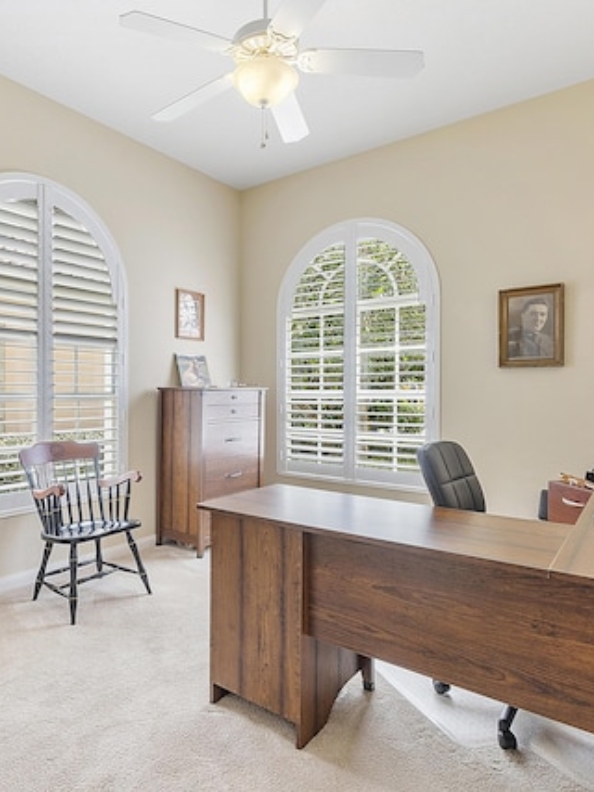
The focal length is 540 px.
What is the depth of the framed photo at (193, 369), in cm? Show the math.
Opposite edges: (176, 371), (209, 371)
Real span ≈ 26.6 cm
Span in the image = 209 − 176 = 33 px
Depth = focal length × real span ÷ span in the image = 540 × 26.6 ÷ 33 = 435.3 cm
